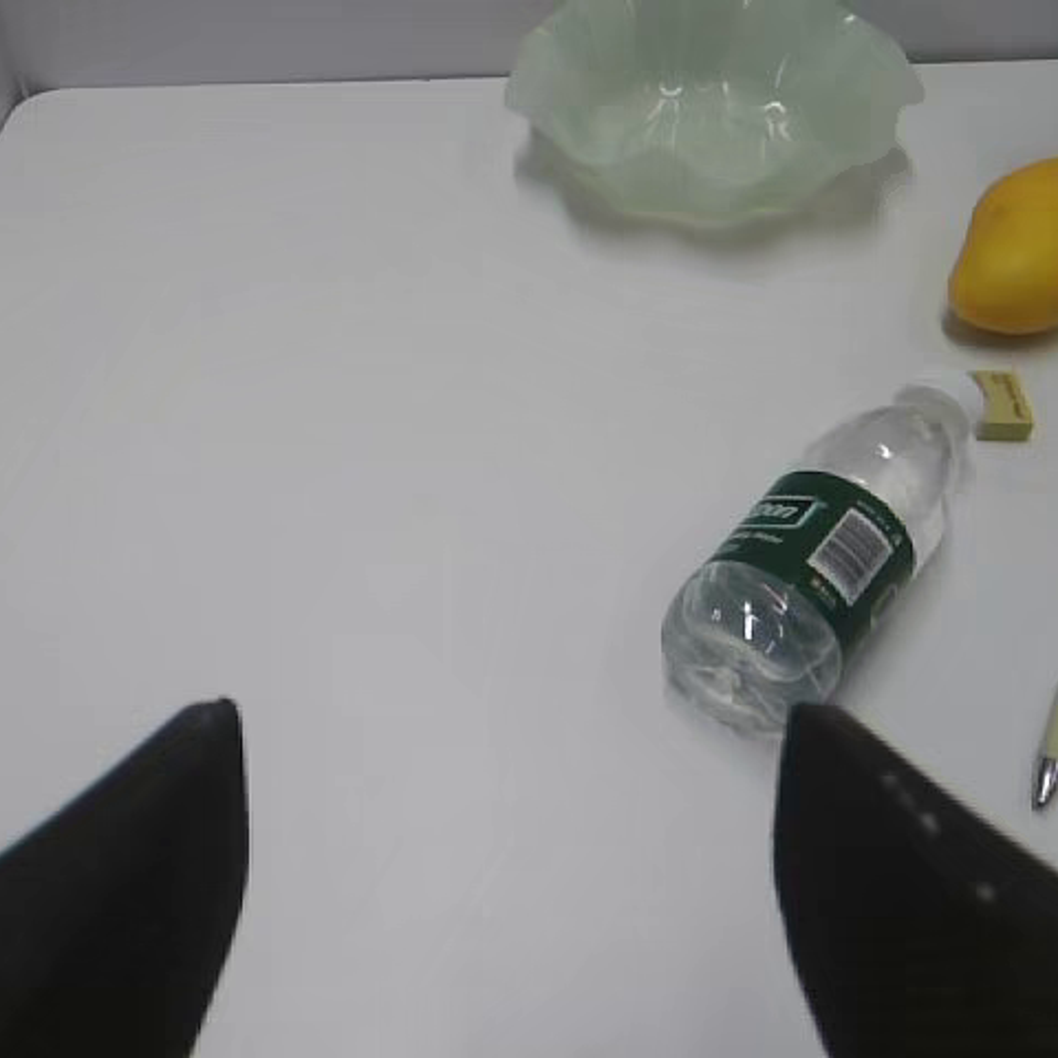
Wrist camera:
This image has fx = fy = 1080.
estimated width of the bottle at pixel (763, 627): 5 cm
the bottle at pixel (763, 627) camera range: 35 cm
